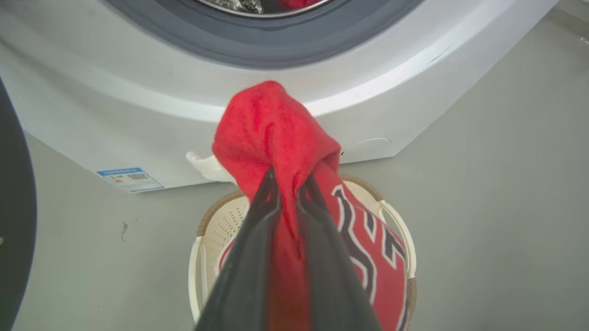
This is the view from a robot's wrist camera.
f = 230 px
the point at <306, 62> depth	28 centimetres
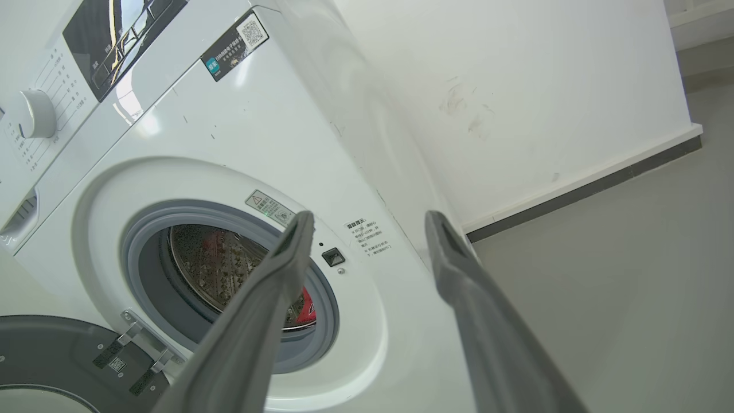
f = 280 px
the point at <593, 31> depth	68 centimetres
